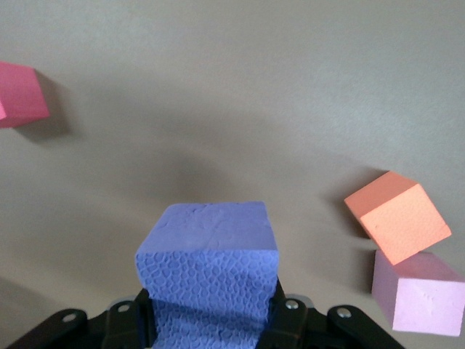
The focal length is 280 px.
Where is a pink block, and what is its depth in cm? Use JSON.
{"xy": [418, 292], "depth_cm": 27.1}
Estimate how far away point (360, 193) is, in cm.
30.4
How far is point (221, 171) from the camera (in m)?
0.330
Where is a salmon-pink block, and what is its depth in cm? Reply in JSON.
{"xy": [393, 207], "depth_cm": 25.3}
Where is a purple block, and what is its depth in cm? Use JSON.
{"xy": [207, 258], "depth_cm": 11.5}
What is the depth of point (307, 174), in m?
0.318
